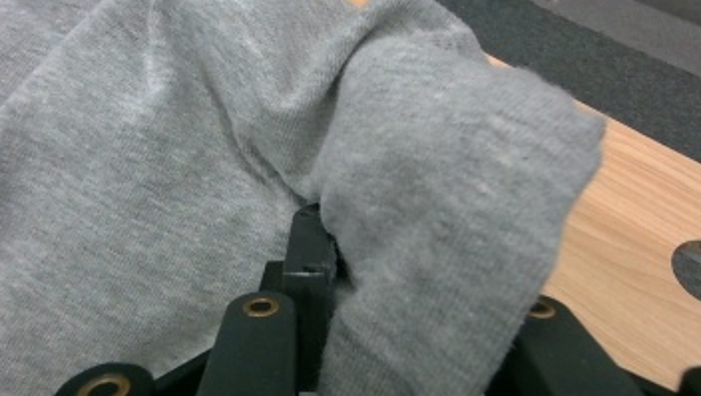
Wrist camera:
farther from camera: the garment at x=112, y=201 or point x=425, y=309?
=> the garment at x=112, y=201
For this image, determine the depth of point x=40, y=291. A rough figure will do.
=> around 0.10 m
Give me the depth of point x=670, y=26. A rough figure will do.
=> around 1.30 m
